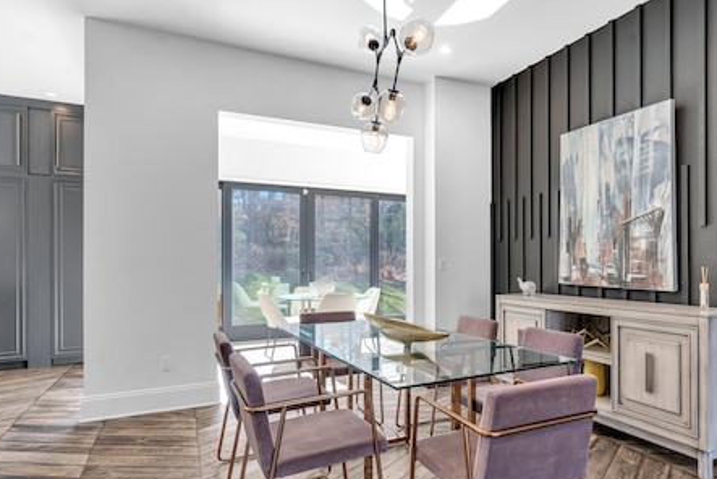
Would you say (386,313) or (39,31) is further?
(386,313)

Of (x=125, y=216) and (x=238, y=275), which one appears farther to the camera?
(x=238, y=275)

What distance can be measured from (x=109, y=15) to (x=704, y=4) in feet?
13.6

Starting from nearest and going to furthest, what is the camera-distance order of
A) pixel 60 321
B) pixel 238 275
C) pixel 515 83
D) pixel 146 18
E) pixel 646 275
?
pixel 646 275 < pixel 146 18 < pixel 515 83 < pixel 60 321 < pixel 238 275

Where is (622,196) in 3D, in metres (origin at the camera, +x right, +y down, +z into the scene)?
(1.94, -0.31, 3.32)

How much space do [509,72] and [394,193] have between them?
11.0 feet

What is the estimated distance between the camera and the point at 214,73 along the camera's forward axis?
423cm

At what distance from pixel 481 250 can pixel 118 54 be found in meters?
3.56

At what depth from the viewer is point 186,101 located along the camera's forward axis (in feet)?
13.6

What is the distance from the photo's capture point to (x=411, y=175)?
16.0ft

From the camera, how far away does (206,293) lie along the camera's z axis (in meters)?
4.11

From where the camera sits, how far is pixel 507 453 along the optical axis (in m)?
1.46

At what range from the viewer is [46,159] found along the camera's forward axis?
577 centimetres

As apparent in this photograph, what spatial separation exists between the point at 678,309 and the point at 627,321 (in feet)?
0.97

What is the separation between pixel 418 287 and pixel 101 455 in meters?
2.91

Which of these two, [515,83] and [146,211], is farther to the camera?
[515,83]

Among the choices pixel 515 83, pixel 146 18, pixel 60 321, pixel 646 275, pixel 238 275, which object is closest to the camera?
pixel 646 275

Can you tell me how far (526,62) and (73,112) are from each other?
16.3ft

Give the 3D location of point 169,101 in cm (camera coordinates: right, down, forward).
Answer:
(-147, -109, 409)

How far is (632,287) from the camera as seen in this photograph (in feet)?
10.5

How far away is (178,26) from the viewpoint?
399 cm

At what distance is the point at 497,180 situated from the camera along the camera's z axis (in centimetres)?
491

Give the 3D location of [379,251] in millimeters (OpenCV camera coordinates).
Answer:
(371, 206, 7622)
